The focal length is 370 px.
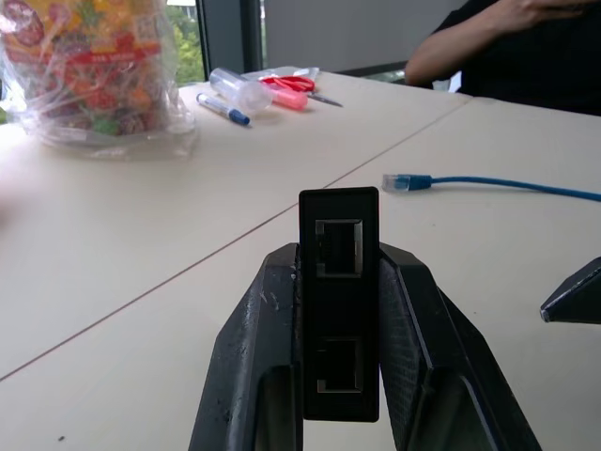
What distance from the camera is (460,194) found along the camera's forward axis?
305 millimetres

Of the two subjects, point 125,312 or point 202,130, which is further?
point 202,130

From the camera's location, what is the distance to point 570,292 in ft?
0.459

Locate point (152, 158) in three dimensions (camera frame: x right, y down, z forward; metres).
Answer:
(-0.143, -0.067, 0.356)

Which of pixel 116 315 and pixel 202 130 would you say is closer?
pixel 116 315

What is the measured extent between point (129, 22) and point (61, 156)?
14.4 centimetres

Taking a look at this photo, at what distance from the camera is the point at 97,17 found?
32.4 centimetres

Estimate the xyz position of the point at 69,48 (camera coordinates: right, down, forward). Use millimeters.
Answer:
(-207, -161, 328)

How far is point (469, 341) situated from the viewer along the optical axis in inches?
2.49

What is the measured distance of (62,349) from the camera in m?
0.174

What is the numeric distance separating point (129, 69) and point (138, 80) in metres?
0.014

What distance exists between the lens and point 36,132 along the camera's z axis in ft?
1.230

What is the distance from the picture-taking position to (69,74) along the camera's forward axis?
0.342 meters

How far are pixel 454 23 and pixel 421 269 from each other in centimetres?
95.3

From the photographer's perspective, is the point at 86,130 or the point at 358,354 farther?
the point at 86,130

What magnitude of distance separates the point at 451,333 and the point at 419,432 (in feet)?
0.061

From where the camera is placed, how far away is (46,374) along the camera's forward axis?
0.531 ft

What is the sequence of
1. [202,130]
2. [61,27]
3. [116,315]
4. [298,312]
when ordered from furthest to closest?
1. [202,130]
2. [61,27]
3. [116,315]
4. [298,312]

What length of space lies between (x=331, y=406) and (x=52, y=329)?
16.5 cm

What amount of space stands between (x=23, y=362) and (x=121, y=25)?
305 mm

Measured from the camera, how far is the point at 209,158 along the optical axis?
362 mm

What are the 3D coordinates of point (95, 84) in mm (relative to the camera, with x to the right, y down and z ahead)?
(-198, -139, 354)

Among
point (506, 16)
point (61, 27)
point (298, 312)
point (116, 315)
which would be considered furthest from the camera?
point (506, 16)
